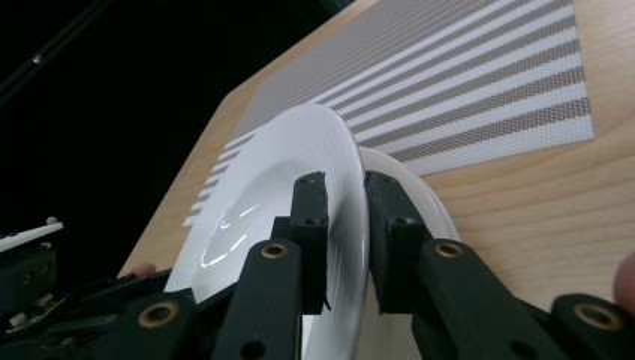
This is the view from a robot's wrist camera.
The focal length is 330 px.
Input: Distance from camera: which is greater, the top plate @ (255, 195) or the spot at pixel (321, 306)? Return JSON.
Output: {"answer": "top plate @ (255, 195)"}
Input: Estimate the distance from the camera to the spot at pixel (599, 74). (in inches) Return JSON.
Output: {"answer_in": 6.2}
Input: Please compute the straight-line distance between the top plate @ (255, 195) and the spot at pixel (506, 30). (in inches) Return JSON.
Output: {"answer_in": 8.0}
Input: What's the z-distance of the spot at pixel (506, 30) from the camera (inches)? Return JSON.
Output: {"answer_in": 8.6}
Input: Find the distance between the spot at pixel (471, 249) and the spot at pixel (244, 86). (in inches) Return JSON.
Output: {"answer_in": 26.2}
